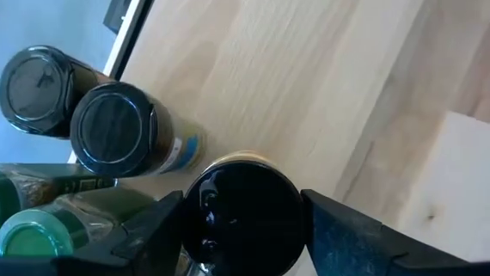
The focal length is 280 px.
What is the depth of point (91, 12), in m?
1.215
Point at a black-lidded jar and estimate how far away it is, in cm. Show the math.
Pixel: (47, 81)
Endpoints: (25, 131), (68, 56)
Apparent span = √((68 - 25)² + (131 - 56)²) = 86 px
Actual span ≈ 4.2 cm
Depth = focal length × actual span / apparent span = 280 × 4.2 / 86 = 13.7 cm
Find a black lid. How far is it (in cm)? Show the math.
Pixel: (114, 124)
Endpoints: (113, 82), (113, 176)
Apparent span = 176 - 82 = 94 px
Actual span ≈ 4.2 cm
Depth = focal length × actual span / apparent span = 280 × 4.2 / 94 = 12.5 cm
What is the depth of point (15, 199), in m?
0.133
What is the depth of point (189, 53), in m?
0.227
